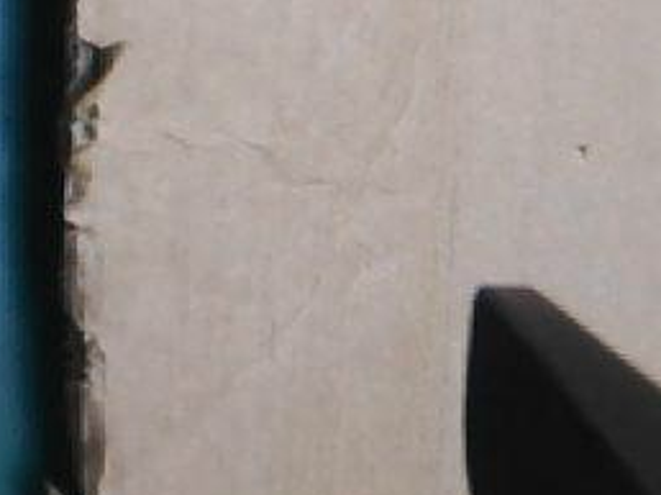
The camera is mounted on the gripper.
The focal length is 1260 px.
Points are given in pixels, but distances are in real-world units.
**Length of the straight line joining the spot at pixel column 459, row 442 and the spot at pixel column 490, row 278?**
Approximately 3.6 cm

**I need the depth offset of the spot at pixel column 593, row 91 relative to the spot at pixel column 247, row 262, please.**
Approximately 6.3 cm

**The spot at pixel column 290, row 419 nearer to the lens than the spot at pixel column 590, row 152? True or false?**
True

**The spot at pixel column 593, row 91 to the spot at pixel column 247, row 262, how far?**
Approximately 10.2 cm

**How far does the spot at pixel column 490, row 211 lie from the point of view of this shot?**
Approximately 26.8 cm

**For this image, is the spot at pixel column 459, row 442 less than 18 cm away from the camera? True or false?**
False

